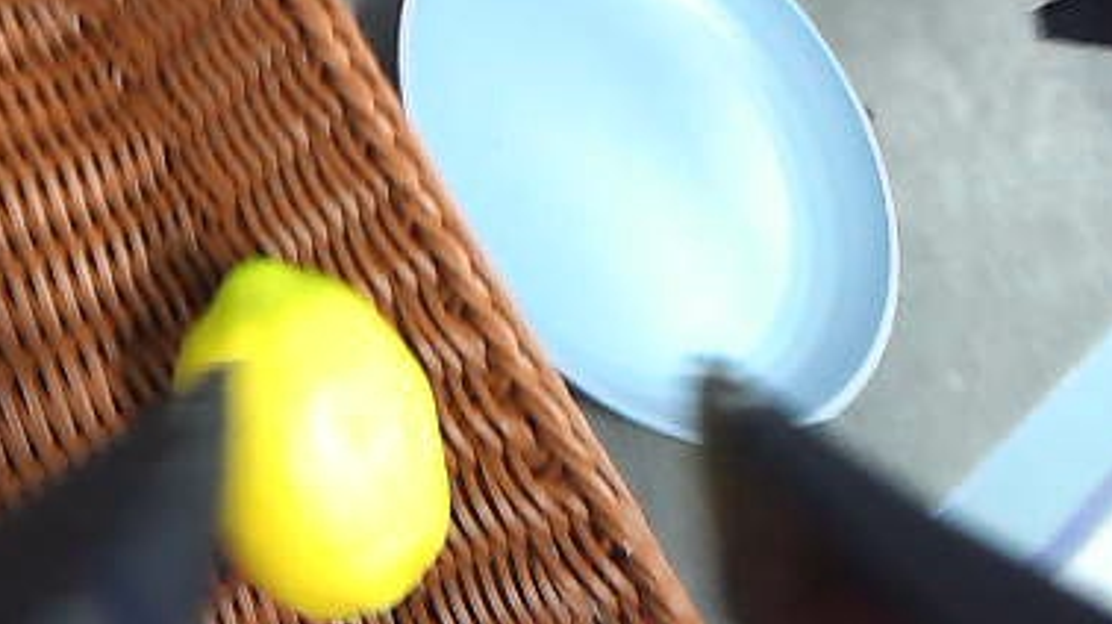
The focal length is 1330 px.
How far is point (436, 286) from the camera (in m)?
0.318
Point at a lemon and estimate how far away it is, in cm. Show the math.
Location: (330, 442)
Opposite edges: (260, 256), (378, 611)
Size in pixels = √((378 - 260)² + (611 - 256)²) = 374 px
Real size ≈ 7.9 cm
Distance = focal length × real size / size in pixels = 1330 × 7.9 / 374 = 28.1 cm
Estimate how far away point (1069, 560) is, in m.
0.486
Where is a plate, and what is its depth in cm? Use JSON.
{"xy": [651, 148], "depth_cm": 46.3}
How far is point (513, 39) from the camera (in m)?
0.447
